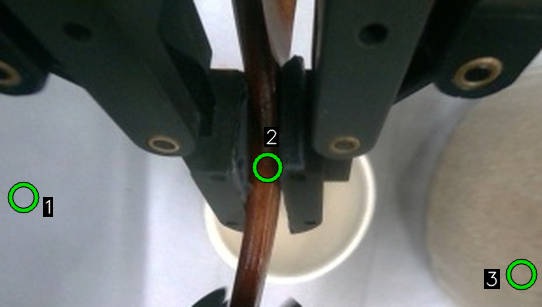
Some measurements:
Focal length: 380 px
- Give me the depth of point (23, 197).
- roughly 18.1 cm
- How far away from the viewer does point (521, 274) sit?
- roughly 13.9 cm
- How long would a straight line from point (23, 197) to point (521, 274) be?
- roughly 21.6 cm
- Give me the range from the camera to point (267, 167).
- roughly 7.5 cm
